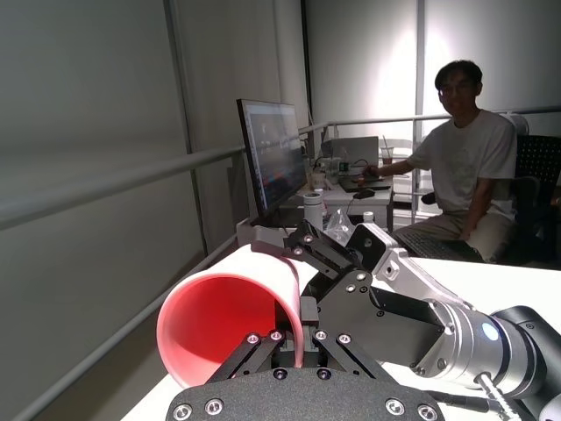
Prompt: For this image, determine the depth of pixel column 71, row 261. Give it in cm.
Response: 89.2cm, roughly.

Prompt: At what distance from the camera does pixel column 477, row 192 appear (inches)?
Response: Somewhere near 60.8in.

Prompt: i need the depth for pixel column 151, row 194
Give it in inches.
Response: 47.2in.

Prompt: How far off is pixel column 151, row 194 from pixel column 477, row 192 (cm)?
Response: My estimate is 138.9cm.

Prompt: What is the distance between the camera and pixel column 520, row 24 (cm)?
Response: 256.9cm, roughly.

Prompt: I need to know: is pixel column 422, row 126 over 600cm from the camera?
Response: No

